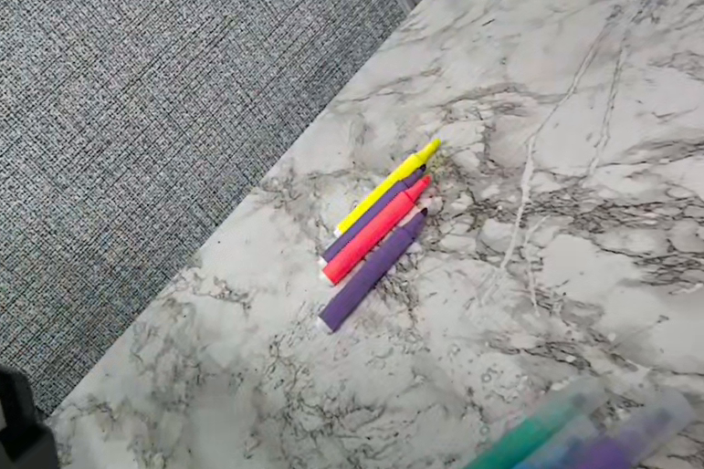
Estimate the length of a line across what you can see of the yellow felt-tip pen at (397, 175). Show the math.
True span ≈ 11.8 cm
Edge pixels: (337, 227), (440, 140)
Apparent span = √((440 - 337)² + (227 - 140)²) = 135 px
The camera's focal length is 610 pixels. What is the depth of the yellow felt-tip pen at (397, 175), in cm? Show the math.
Distance from the camera = focal length × true span / apparent span = 610 × 11.8 / 135 = 53.3 cm
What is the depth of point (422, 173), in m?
0.532
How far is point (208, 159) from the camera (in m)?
0.800
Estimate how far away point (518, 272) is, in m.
0.392
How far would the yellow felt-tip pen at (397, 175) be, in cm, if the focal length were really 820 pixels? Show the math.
Distance from the camera = focal length × true span / apparent span = 820 × 11.8 / 135 = 71.7 cm
